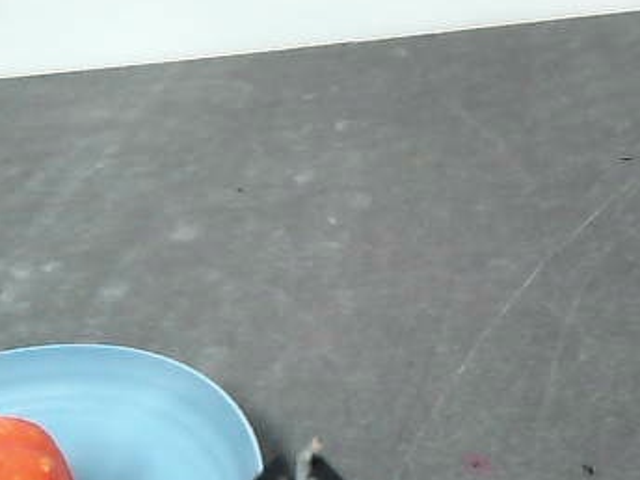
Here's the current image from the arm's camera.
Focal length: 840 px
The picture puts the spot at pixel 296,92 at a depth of 66.2 cm.
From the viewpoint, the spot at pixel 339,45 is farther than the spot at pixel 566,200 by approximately 30.4 cm.
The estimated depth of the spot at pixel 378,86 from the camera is 64.6 cm.
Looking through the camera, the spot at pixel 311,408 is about 32.9 cm away.
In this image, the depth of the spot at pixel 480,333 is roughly 35.6 cm.
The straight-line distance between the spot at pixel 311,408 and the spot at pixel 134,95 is 44.8 cm.
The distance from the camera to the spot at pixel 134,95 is 70.7 cm.
